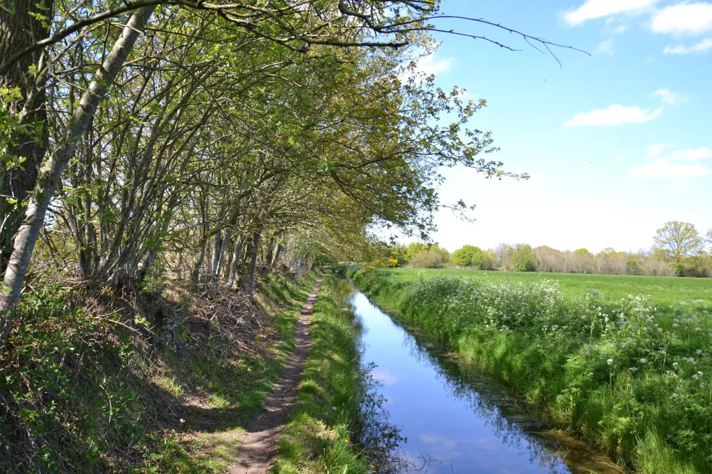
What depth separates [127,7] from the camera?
2.17 metres

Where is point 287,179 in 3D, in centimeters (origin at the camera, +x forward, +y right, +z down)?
(1109, -185, -156)

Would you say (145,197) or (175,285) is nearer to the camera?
(145,197)

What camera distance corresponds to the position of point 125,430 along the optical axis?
4828mm

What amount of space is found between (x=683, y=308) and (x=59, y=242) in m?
16.3

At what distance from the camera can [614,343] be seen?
852 cm

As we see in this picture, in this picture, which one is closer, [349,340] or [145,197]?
[145,197]

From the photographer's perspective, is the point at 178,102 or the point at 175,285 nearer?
the point at 178,102

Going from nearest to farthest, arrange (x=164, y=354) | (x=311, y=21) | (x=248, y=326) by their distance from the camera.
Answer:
1. (x=311, y=21)
2. (x=164, y=354)
3. (x=248, y=326)

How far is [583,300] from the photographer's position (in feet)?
43.1

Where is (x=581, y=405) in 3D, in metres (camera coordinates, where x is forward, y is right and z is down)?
(8.15, 4.47, 3.34)

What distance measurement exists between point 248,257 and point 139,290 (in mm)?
9013

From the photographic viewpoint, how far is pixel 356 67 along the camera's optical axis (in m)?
7.40

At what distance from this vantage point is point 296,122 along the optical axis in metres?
6.09

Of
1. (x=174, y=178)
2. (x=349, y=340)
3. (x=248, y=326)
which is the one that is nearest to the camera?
(x=174, y=178)

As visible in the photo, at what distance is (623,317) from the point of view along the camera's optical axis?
385 inches

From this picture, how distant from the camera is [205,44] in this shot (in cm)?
557

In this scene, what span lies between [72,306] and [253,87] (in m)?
3.85

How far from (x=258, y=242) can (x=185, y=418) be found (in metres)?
9.13

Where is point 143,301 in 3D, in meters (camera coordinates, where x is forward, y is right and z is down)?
(7.38, -3.82, 1.17)

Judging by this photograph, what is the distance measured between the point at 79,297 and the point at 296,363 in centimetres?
600

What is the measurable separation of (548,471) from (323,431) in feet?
13.3

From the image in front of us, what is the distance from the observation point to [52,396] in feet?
13.9
